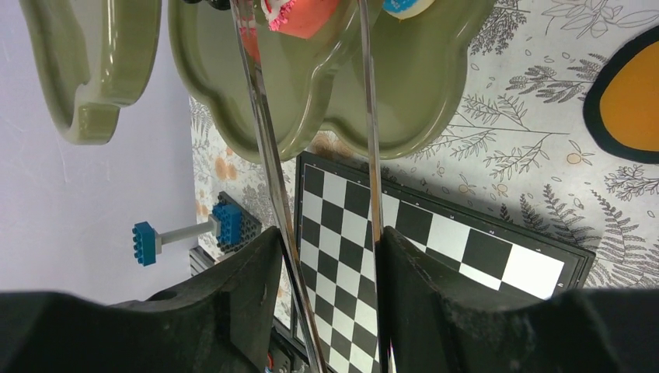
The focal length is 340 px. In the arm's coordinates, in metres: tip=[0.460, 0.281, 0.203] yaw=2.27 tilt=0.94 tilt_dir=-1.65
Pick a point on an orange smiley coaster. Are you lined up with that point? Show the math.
Orange smiley coaster: at (621, 102)
Spot straight below the gripper: (494, 166)
Offset right in the image ≈ 0.076 m
Offset up in the image ≈ 0.053 m
Image right, in the arm's axes = (cos(yaw), sin(yaw)) = (cos(2.27), sin(2.27)) = (-0.644, 0.765)
Image up, in the arm's axes = (-sin(yaw), cos(yaw)) = (-0.765, -0.644)
Move = offset right * image right + offset up * image up = 0.076 * (-0.644, 0.765) + 0.053 * (-0.765, -0.644) = (-0.089, 0.024) m
New position = tip + move = (0.460, 0.281) + (-0.089, 0.024) = (0.371, 0.305) m
Distance to move = sqrt((-0.089)^2 + 0.024^2) = 0.092 m
Lined up (within 0.02 m)? 0.092 >= 0.02, so no
